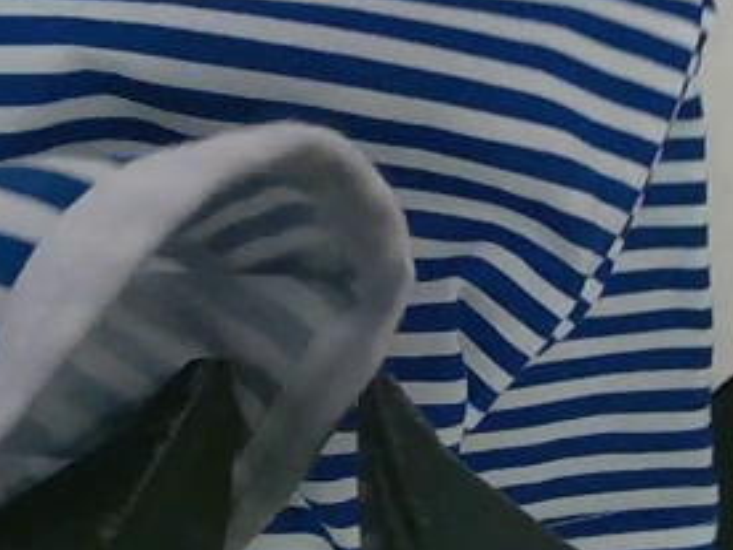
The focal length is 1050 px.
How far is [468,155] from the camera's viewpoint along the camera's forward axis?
0.205 meters

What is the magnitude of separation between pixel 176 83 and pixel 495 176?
0.065m

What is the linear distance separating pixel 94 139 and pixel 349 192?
62mm

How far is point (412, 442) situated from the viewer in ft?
0.365

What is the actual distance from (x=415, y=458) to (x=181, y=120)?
4.12 inches

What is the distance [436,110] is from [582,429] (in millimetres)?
85

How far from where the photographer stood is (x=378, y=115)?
0.648 feet

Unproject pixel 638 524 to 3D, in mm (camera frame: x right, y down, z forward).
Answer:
(64, 59, 249)

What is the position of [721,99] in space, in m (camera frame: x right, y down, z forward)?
(0.076, -0.038, 0.227)

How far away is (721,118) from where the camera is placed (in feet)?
0.748

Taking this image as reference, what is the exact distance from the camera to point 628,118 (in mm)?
211

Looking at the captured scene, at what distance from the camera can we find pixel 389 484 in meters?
0.102

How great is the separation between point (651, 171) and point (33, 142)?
12.5cm

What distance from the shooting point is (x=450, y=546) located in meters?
0.084

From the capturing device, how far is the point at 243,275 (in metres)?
0.162

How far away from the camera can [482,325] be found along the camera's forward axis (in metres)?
0.217

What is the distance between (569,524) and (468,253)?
75 mm

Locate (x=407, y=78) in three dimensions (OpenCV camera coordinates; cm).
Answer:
(0.8, -3.7, 19.7)
